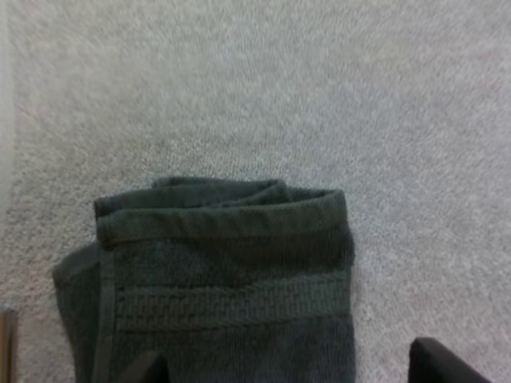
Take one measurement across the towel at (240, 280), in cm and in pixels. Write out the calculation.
True size: about 16.0 cm
Edge pixels: (54, 280), (350, 280)
Size in the image = 350 - 54 = 296 px
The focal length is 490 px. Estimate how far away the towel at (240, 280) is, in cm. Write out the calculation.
Depth = focal length * true size / size in the image = 490 * 16.0 / 296 = 26.5 cm
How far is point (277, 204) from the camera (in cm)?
25.6
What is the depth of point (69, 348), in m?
0.267
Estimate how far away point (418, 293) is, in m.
0.269
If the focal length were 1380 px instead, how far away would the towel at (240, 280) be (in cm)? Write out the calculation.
Depth = focal length * true size / size in the image = 1380 * 16.0 / 296 = 74.6 cm
